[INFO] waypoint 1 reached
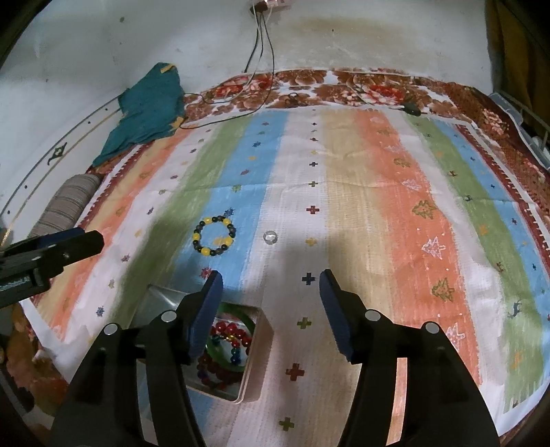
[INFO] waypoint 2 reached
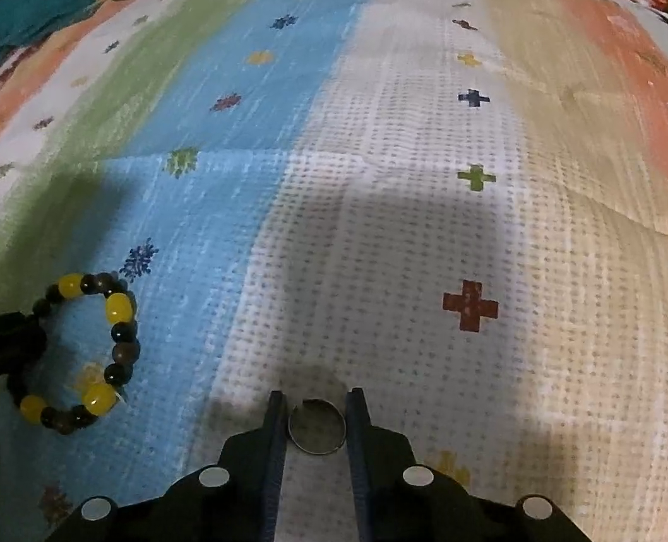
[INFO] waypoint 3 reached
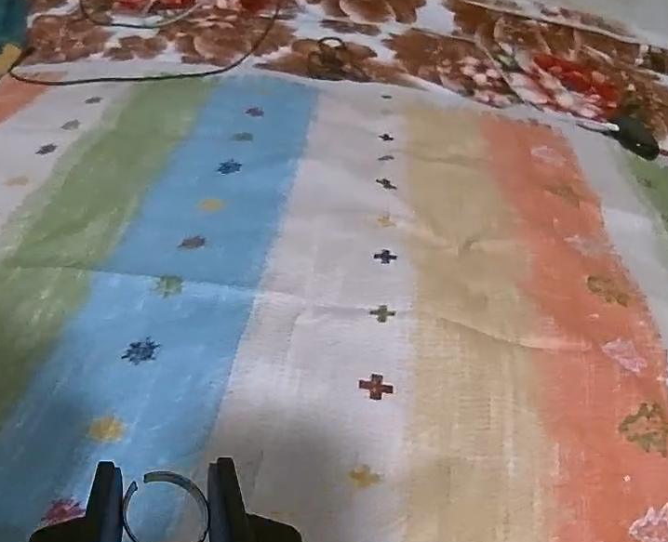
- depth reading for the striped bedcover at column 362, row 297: 38 cm
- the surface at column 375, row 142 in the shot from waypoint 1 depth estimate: 43 cm
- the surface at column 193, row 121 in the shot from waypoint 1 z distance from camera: 73 cm
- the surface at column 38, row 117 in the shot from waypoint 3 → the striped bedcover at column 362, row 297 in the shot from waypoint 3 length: 44 cm
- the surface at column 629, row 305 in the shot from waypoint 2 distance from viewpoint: 12 cm
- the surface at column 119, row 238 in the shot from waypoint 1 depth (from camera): 36 cm
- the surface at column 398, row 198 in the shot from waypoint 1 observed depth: 31 cm
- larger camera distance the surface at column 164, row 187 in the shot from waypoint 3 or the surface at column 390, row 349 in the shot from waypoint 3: The surface at column 164, row 187 in the shot from waypoint 3
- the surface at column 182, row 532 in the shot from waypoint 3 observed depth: 24 cm
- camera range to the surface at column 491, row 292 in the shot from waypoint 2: 13 cm
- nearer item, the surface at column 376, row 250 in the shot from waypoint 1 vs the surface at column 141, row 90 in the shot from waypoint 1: The surface at column 376, row 250 in the shot from waypoint 1
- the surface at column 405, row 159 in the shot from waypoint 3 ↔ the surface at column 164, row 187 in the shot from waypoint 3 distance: 23 cm
